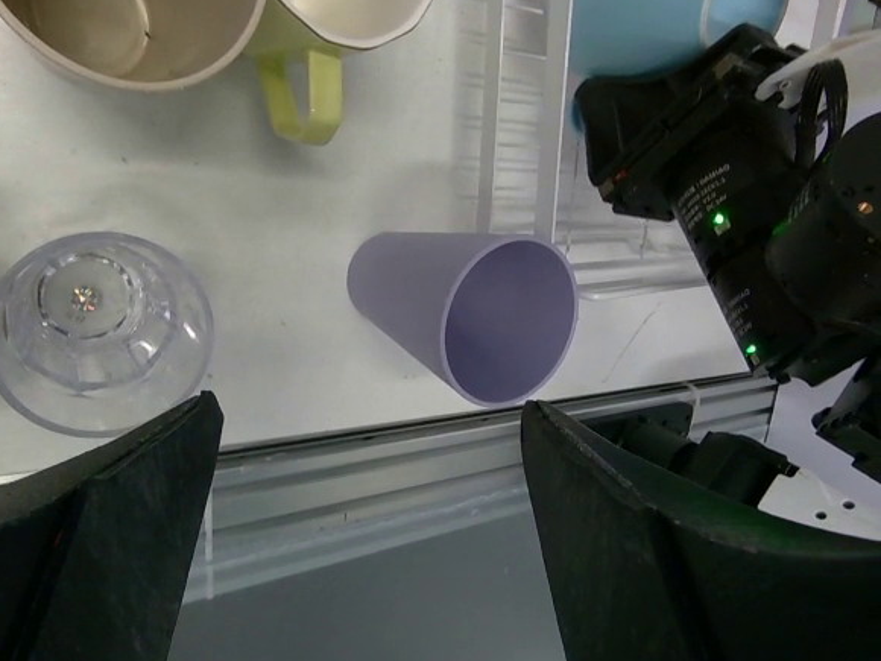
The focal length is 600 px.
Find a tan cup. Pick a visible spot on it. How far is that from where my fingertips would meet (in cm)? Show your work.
Where the fingertips would meet: at (369, 409), depth ≈ 14.9 cm
Tan cup: at (126, 29), depth ≈ 28.6 cm
Forward = object depth - fingertip depth = 28.6 - 14.9 = 13.7 cm
Right of the fingertips ≈ -12.3 cm
Down from the fingertips ≈ -16.7 cm
Straight-line distance = sqrt(forward^2 + right^2 + down^2) = sqrt(13.7^2 + (-12.3)^2 + (-16.7)^2) = 24.9 cm
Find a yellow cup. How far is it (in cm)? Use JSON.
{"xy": [383, 6], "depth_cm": 25.6}
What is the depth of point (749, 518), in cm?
7.6
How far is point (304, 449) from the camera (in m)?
0.397
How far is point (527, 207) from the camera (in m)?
0.449
